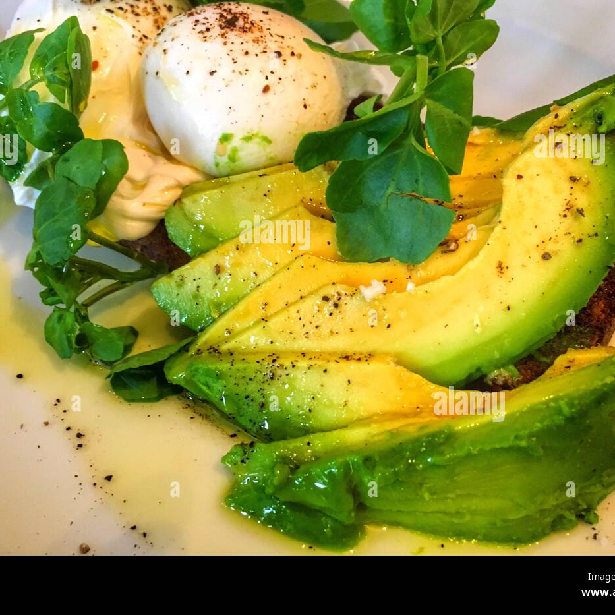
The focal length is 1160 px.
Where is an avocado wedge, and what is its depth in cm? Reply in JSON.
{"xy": [500, 274], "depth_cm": 22.1}
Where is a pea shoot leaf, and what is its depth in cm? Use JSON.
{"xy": [391, 204], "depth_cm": 22.5}
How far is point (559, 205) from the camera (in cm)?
22.5
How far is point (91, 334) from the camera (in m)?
0.24
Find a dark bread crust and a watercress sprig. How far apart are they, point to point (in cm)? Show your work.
Dark bread crust: pixel (528, 366), depth ≈ 22.8 cm
Watercress sprig: pixel (55, 178), depth ≈ 24.3 cm
Offset in the image plane ≈ 10.3 cm
Depth offset = 24.3 − 22.8 = 1.5 cm
Straight-line distance = √(offset in the image plane² + depth offset²) = √(10.3² + 1.5²) = 10.4 cm
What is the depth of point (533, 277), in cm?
22.1
